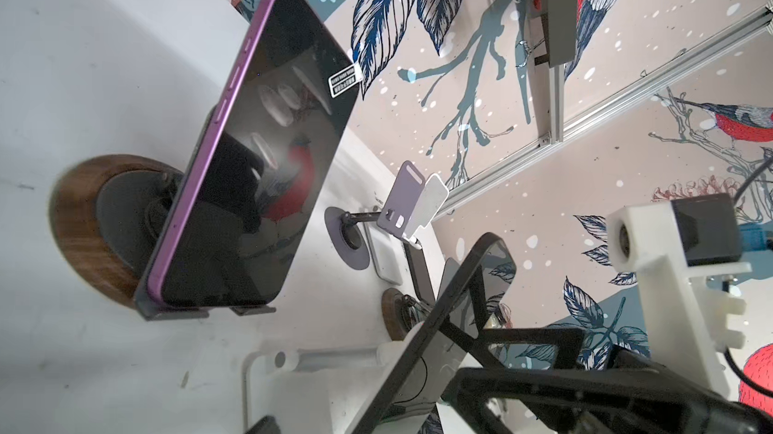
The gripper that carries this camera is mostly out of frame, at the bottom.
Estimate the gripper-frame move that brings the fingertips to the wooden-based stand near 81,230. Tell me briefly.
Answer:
It's 15.6 cm left, 3.3 cm up and 6.7 cm forward.
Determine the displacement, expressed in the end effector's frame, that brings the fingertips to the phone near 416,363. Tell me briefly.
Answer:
You'd move 0.4 cm left, 2.4 cm down and 4.7 cm forward.
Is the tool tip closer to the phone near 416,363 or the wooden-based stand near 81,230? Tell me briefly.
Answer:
My pick is the phone.
